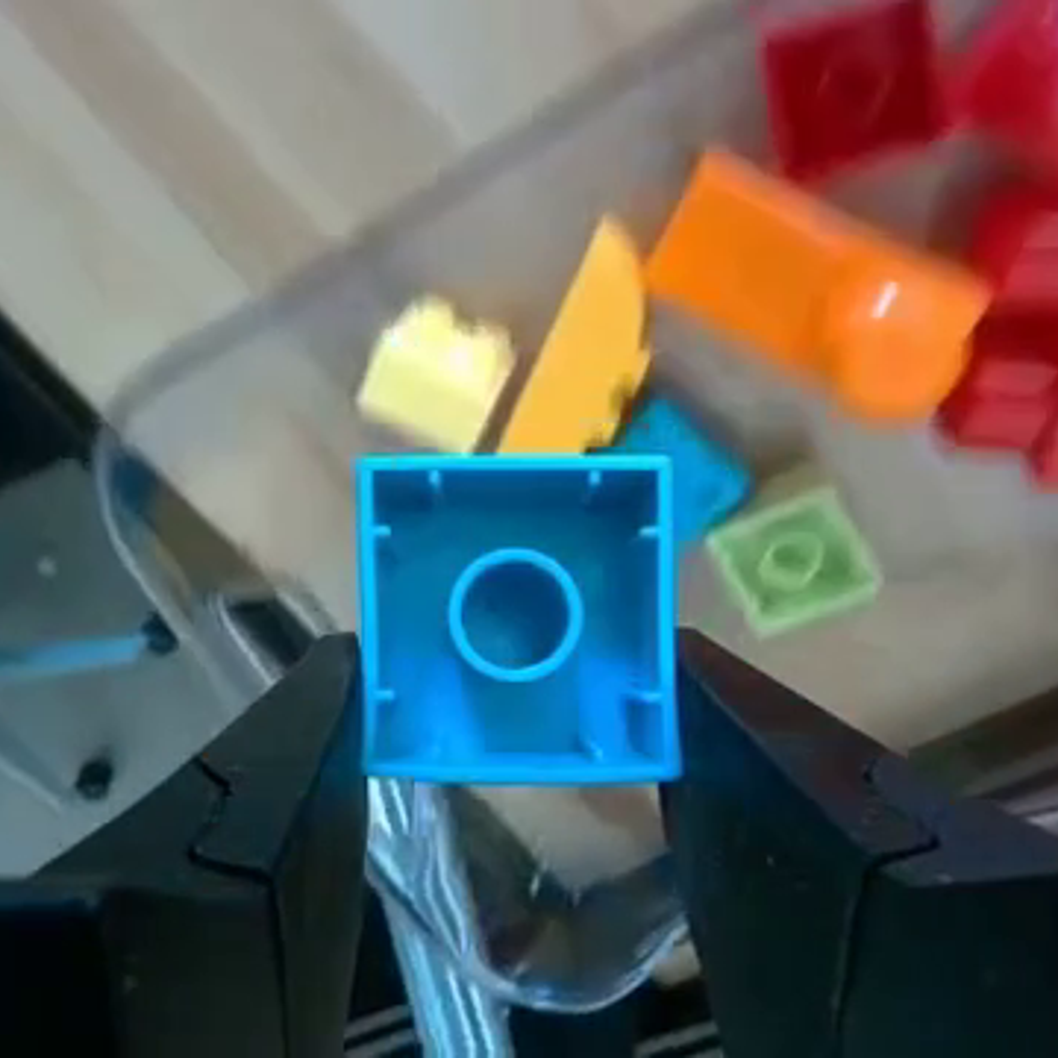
Q: Does nudging the small blue brick at x=518, y=606 toward the right edge of the picture mean closing in on the green brick at x=794, y=556 sideways?
A: yes
Q: If a cloth were dragged sideways across the view toward the right, which would be the final one it met, the green brick at x=794, y=556 or the small blue brick at x=518, y=606?
A: the green brick
Q: If a fog effect that thickens with distance were added to this image, which of the small blue brick at x=518, y=606 or the green brick at x=794, y=556 would stay more clearly visible?
A: the small blue brick
Q: Suppose a depth sensor's output is colored so far things are bright and near things are dark. Which of the small blue brick at x=518, y=606 or the green brick at x=794, y=556 shows up brighter?
A: the green brick
